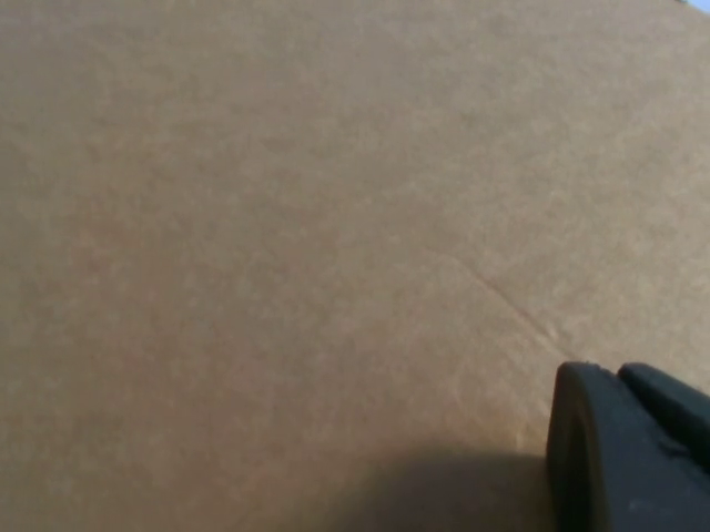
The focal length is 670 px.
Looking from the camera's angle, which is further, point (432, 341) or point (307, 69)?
point (307, 69)

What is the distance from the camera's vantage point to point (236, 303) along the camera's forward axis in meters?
0.148

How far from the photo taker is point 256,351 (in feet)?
0.462

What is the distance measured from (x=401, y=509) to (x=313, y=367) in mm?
33

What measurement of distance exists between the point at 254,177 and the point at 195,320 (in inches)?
1.82

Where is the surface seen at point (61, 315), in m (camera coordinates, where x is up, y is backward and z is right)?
(-0.009, -0.141, -0.060)

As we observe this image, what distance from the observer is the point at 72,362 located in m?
0.135

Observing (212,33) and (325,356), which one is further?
(212,33)

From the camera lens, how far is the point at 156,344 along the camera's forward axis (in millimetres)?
139

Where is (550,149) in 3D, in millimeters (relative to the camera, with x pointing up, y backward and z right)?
(36, -193, 58)

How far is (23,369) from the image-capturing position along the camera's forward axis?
0.133 m

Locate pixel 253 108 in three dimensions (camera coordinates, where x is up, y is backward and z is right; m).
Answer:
(0.047, -0.191, -0.027)

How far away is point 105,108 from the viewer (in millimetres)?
182

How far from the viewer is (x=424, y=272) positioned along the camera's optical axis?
0.521 feet

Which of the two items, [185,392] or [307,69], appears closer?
[185,392]

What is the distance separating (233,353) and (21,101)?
9.7 cm

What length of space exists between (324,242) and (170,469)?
63 mm

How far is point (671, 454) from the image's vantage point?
86mm

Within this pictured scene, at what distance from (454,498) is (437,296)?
0.153 feet

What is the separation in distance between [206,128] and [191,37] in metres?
0.042

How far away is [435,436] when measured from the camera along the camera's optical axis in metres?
0.134
